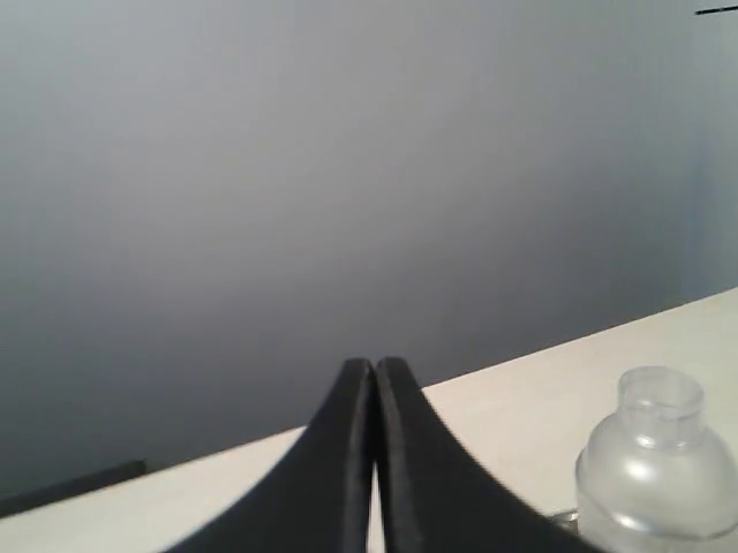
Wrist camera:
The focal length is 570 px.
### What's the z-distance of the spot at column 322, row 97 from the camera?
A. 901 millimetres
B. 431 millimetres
A

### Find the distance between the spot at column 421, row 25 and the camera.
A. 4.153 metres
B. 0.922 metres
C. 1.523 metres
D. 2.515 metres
B

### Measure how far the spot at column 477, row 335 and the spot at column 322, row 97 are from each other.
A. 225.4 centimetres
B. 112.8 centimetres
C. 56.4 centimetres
C

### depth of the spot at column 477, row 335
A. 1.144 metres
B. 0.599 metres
A

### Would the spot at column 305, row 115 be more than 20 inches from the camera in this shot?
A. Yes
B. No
A

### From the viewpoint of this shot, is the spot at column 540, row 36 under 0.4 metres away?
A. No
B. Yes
A

